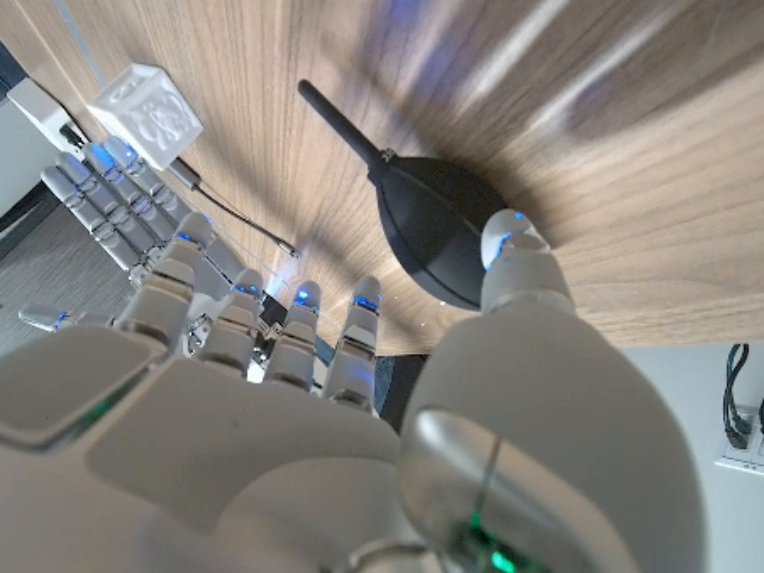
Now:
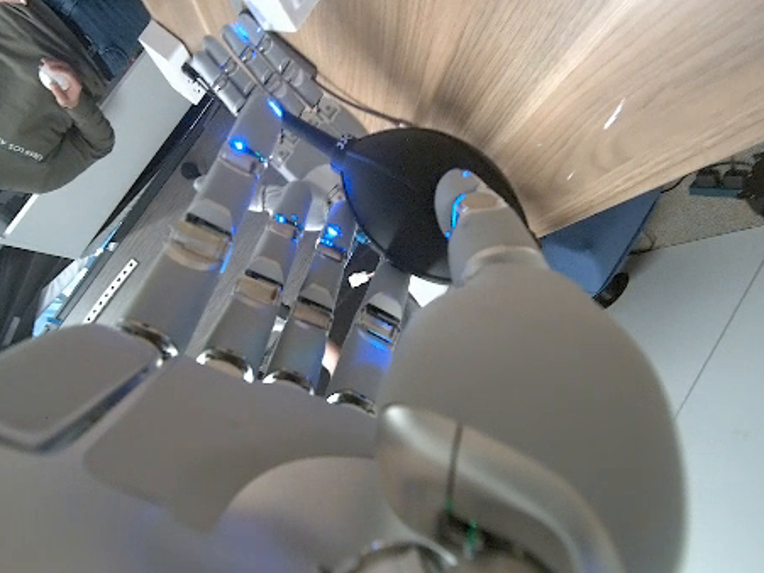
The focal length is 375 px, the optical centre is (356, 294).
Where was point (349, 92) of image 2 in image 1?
[233, 204]
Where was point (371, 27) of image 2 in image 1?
[245, 170]
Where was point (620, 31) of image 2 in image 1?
hidden
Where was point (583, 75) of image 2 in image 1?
hidden
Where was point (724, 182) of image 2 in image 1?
hidden
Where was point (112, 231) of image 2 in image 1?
out of view
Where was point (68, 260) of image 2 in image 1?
out of view
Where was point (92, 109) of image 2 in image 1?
out of view
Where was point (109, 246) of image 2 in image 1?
out of view
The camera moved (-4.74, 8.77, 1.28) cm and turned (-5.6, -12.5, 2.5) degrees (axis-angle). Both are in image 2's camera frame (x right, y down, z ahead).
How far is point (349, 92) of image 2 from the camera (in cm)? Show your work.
Same point in image 1: (233, 204)
Lens distortion: small, but non-square pixels can throw off triangulation
Depth ~ 48.0 cm
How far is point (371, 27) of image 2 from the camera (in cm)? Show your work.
Same point in image 1: (245, 170)
Lens distortion: small, but non-square pixels can throw off triangulation
Depth ~ 35.3 cm
